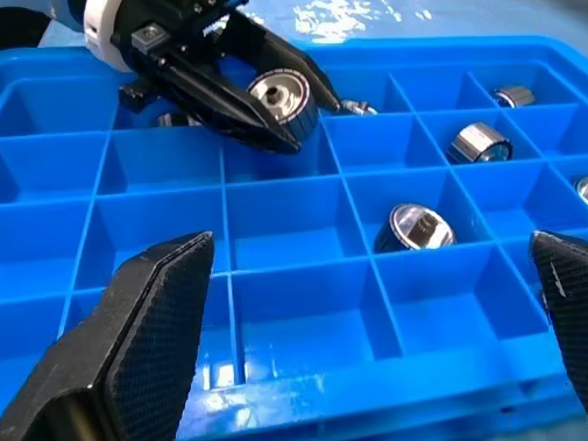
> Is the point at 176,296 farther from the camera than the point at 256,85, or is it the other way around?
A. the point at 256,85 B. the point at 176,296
A
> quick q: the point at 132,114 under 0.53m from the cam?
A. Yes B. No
A
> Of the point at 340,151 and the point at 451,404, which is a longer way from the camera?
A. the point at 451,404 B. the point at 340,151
B
